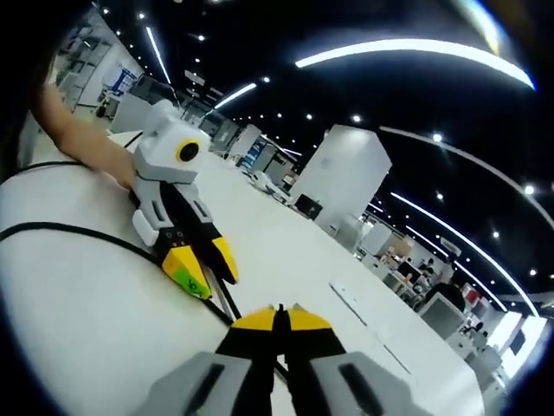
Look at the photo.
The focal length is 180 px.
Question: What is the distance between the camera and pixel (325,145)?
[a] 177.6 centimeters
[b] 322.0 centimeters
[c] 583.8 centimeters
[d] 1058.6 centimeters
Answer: [b]

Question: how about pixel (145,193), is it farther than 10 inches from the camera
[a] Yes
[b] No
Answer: [b]

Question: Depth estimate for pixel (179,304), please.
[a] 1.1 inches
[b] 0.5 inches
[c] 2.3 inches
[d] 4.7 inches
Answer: [d]

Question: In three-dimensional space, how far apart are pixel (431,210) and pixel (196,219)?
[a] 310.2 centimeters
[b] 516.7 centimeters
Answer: [b]

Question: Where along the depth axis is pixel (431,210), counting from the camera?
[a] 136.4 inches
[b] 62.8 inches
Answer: [a]

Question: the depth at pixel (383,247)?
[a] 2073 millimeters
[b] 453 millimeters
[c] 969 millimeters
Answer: [a]

